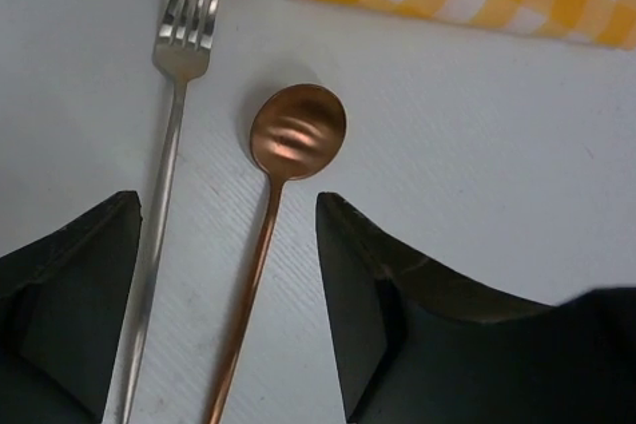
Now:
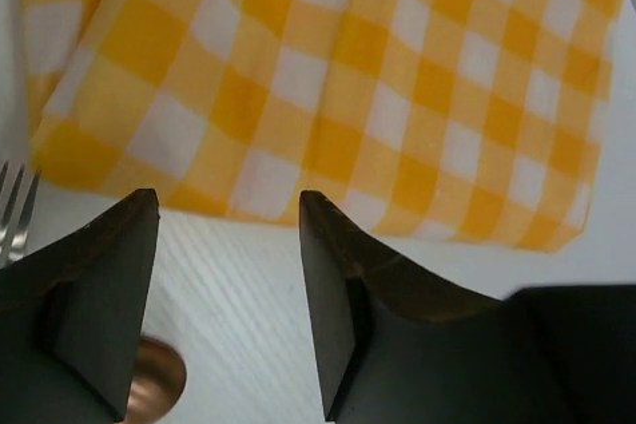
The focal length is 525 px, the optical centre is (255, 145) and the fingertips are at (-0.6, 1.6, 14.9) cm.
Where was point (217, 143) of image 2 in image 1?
out of view
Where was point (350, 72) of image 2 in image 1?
out of view
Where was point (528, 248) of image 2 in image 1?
[609, 43]
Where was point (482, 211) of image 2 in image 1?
[568, 1]
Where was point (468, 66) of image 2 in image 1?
out of view
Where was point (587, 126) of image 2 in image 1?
out of view
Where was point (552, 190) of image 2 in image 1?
out of view
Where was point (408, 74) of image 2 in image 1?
out of view
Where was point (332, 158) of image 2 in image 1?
out of view
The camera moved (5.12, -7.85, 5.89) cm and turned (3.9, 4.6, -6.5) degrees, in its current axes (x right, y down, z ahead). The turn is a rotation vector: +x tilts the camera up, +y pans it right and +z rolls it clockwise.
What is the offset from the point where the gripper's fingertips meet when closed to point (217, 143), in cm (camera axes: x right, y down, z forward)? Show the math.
Match in image 1: out of view, so can't triangulate
Depth ≈ 20.6 cm
Right of the camera = (x - centre x) * depth / focal length = (217 - 255) * 20.6 / 525 = -1.5 cm
Down from the camera = (y - centre y) * depth / focal length = (143 - 145) * 20.6 / 525 = -0.1 cm
From the fingertips = (right, down, depth) - fingertips = (-1.5, -0.1, 20.6) - (-0.6, 1.6, 14.9) = (-0.9, -1.7, 5.7) cm
Between the fingers? no
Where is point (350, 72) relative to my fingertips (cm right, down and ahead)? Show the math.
Match in image 1: out of view, so can't triangulate
Depth ≈ 24.0 cm
Right of the camera = (x - centre x) * depth / focal length = (350 - 255) * 24.0 / 525 = 4.3 cm
Down from the camera = (y - centre y) * depth / focal length = (72 - 145) * 24.0 / 525 = -3.3 cm
From the fingertips = (right, down, depth) - fingertips = (4.3, -3.3, 24.0) - (-0.6, 1.6, 14.9) = (4.9, -4.9, 9.1) cm
Between the fingers? no
